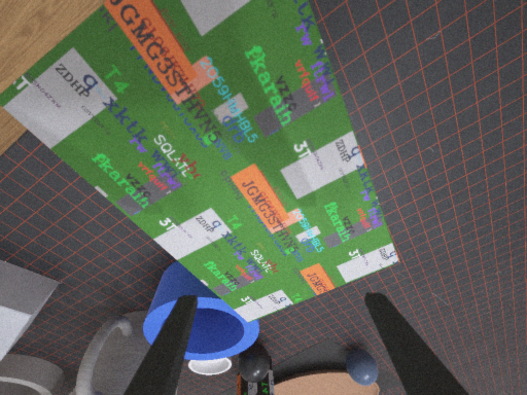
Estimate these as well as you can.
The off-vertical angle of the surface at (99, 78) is 90 degrees.
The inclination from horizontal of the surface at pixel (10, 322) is 0 degrees.
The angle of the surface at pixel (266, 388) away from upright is 0 degrees.
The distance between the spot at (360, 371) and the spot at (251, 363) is 153mm.
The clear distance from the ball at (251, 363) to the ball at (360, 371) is 116mm.
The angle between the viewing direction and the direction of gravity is 31 degrees.
